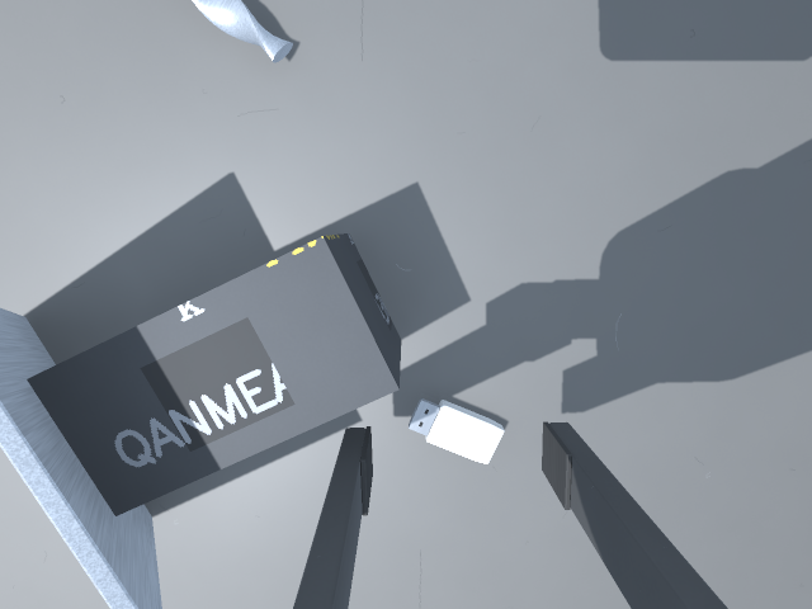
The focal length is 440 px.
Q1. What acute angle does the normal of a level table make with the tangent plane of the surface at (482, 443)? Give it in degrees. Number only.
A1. 89

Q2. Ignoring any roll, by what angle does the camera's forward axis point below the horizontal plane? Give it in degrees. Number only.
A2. 80

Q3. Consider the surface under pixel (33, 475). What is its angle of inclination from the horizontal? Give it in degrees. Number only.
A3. 35

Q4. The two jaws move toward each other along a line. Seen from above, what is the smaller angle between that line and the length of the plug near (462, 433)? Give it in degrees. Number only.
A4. 25

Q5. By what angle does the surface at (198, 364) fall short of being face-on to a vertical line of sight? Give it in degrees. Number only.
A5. 0

